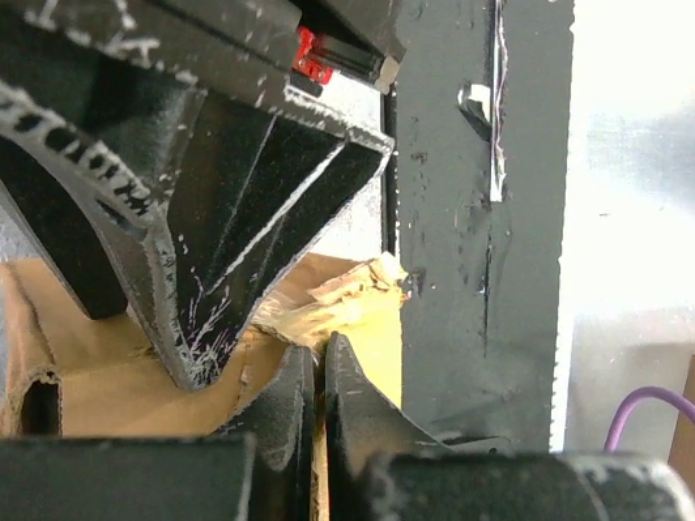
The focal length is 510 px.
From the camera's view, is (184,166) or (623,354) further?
(623,354)

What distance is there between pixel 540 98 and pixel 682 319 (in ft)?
0.66

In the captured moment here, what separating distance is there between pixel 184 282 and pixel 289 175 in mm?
29

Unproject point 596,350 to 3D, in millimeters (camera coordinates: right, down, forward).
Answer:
(175, 64, 363)

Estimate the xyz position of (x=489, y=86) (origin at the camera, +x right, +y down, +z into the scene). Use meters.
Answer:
(0.082, -0.101, 0.304)

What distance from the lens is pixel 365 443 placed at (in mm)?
74

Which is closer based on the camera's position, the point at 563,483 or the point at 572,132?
the point at 563,483

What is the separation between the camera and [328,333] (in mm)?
145

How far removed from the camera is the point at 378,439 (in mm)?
77

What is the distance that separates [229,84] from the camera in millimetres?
61

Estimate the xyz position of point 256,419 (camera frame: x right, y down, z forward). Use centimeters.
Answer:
(-1.5, 2.7, 8.5)

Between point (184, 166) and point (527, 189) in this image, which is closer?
point (184, 166)

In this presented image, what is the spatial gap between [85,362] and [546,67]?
0.979 feet

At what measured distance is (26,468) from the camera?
0.03 m

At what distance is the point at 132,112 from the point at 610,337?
37.6 centimetres

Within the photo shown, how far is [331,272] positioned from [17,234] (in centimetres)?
17.8

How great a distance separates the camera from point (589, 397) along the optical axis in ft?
1.21

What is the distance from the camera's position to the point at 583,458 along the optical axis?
0.110ft

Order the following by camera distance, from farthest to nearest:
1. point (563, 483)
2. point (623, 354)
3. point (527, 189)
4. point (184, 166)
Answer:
point (623, 354)
point (527, 189)
point (184, 166)
point (563, 483)

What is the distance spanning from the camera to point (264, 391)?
9.9 centimetres

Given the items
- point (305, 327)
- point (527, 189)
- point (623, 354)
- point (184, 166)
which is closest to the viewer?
point (184, 166)

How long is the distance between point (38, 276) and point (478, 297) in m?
0.25

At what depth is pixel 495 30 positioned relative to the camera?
0.30 meters
